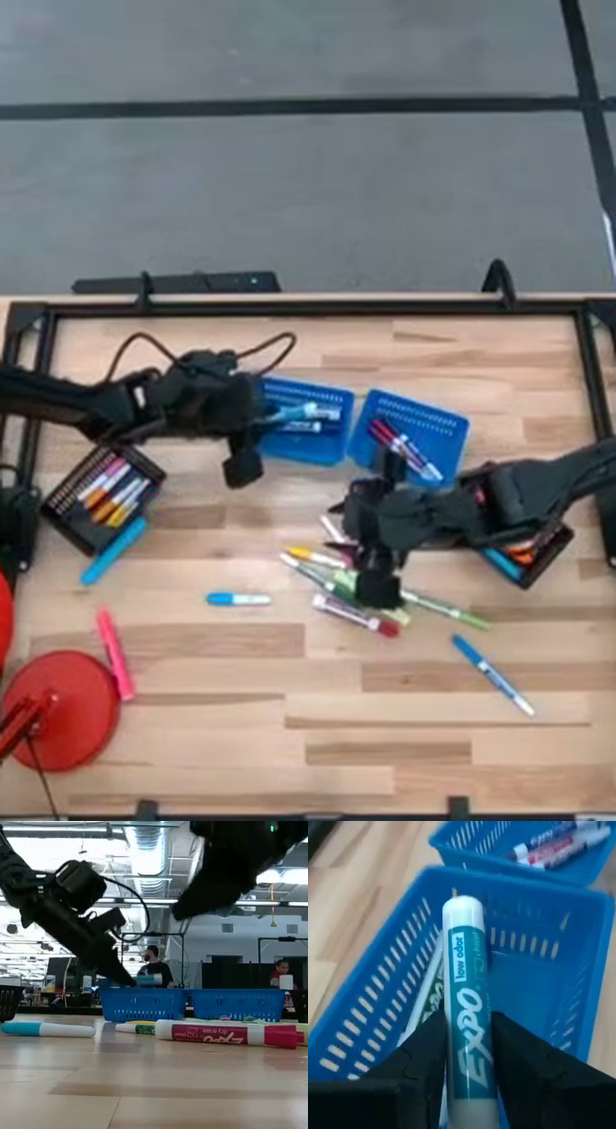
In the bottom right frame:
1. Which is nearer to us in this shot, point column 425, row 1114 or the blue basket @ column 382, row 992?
point column 425, row 1114
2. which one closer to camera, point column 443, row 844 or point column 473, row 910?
point column 473, row 910
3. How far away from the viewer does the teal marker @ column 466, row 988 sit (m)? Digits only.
0.097
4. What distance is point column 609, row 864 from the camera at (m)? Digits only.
0.247
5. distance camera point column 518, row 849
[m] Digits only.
0.238
